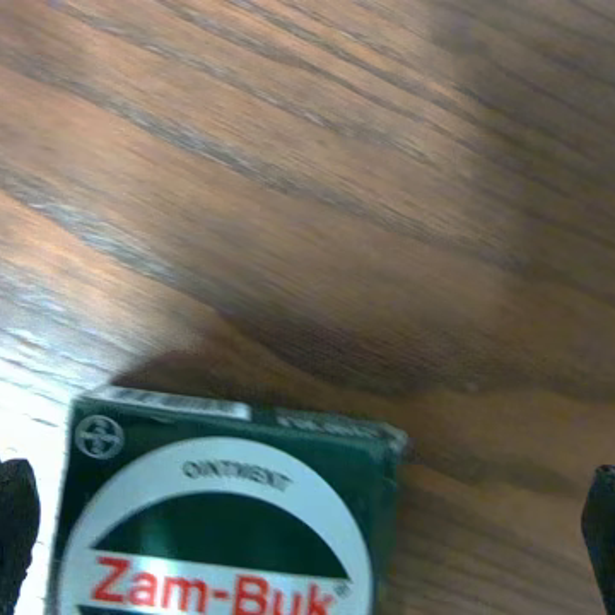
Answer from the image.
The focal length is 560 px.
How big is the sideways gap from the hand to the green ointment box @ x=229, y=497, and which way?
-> Left: 1.4 cm.
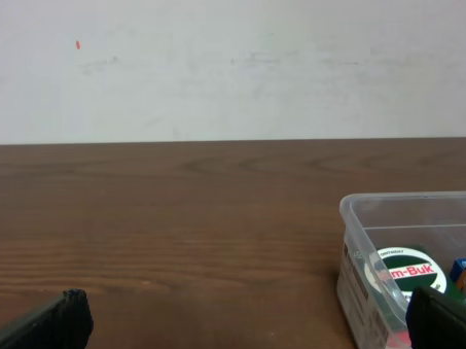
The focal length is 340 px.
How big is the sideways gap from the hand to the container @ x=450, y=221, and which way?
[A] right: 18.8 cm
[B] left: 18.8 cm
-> A
